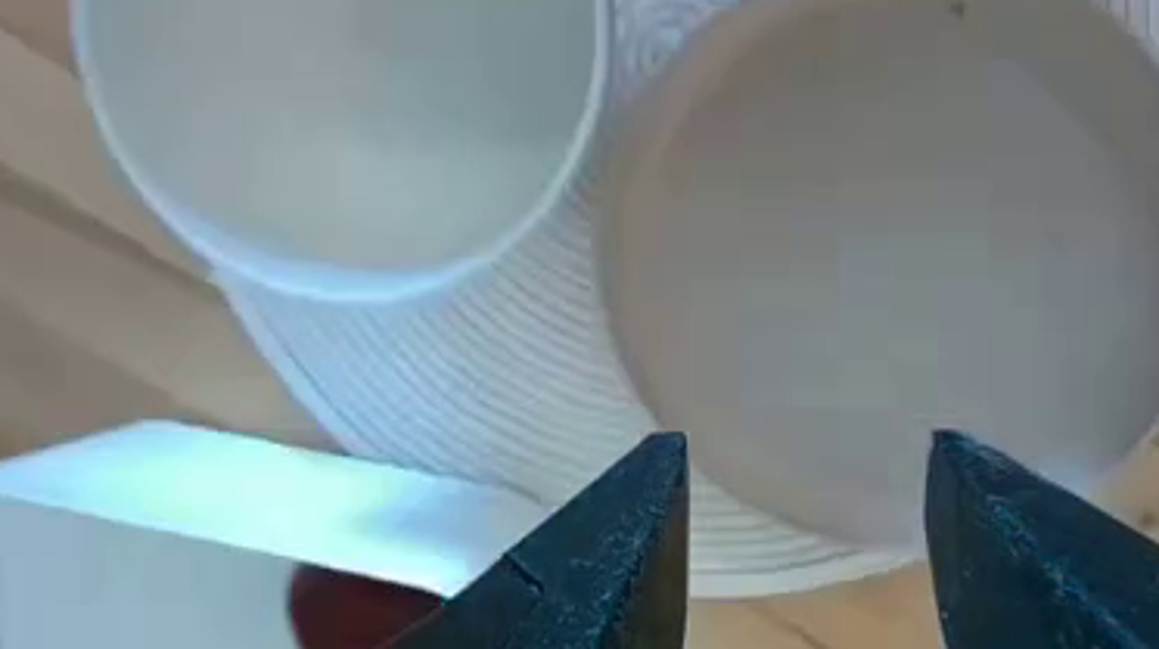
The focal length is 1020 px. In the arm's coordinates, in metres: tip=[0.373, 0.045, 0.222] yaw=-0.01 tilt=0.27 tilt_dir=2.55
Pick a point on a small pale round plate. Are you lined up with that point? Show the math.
Small pale round plate: at (911, 228)
Where the gripper would land: (921, 232)
Gap right in the picture ≈ -0.003 m
Gap up in the picture ≈ 0.001 m
Picture right, in the arm's axes = (cos(yaw), sin(yaw)) = (cos(-0.01), sin(-0.01)) = (1.000, -0.010)
Picture up, in the arm's axes = (-sin(yaw), cos(yaw)) = (0.010, 1.000)
Move = gap right * picture right + gap up * picture up = -0.003 * (1.000, -0.010) + 0.001 * (0.010, 1.000) = (-0.003, 0.001) m
Target = tip + move = (0.373, 0.045) + (-0.003, 0.001) = (0.370, 0.046) m
Length of the move = sqrt((-0.003)^2 + 0.001^2) = 0.003 m
Lined up (within 0.02 m)? 0.003 < 0.02, so yes
